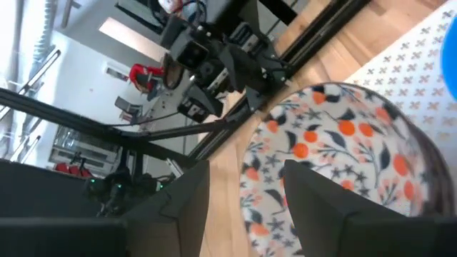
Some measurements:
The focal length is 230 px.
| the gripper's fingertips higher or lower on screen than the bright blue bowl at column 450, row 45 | lower |
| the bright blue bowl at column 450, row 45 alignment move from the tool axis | right 12.9 centimetres, then up 5.5 centimetres |
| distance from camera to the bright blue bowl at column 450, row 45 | 14.3 centimetres |
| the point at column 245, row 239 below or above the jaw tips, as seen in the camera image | below |
